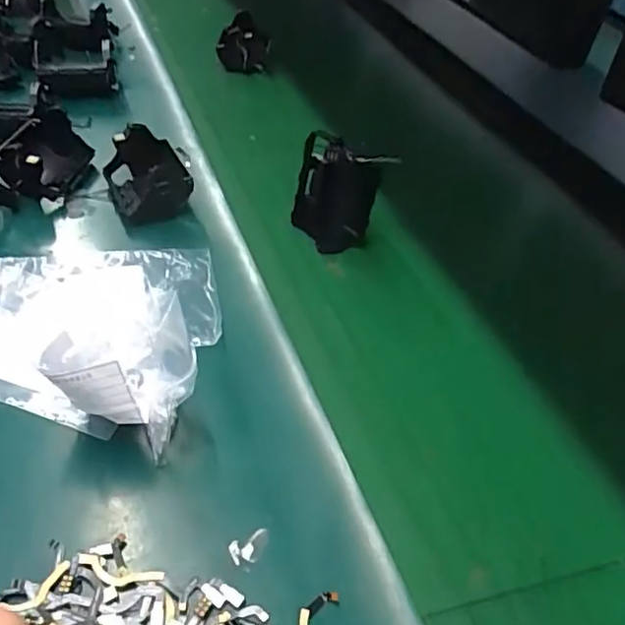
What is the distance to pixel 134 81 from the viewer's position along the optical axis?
0.624 metres

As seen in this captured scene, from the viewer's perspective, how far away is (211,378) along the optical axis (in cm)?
33.1

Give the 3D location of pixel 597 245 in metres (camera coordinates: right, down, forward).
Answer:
(0.243, -0.053, 0.578)

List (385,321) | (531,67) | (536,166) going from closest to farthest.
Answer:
(385,321)
(536,166)
(531,67)

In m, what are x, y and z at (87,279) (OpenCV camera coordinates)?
(-0.148, -0.022, 0.380)

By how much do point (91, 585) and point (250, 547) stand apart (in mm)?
71

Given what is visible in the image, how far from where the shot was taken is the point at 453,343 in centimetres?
37.7

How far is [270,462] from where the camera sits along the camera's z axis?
11.27 inches

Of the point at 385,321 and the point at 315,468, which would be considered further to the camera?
the point at 385,321

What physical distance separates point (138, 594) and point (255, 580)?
0.164 feet

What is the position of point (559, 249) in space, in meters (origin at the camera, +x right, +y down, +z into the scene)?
(0.227, -0.054, 0.618)

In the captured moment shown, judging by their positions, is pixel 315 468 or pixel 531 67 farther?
pixel 531 67

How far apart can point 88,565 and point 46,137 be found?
365 mm

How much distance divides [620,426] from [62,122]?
0.509m

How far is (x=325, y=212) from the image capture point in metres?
0.470

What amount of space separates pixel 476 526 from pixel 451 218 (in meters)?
0.462

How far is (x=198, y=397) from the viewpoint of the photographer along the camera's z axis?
0.321 m

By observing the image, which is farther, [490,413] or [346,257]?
[346,257]

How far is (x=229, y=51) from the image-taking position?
2.203 feet

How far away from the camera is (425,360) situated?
1.200ft

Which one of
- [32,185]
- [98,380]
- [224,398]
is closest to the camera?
[98,380]

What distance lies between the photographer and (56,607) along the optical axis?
21.7cm

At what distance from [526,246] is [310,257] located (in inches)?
11.99
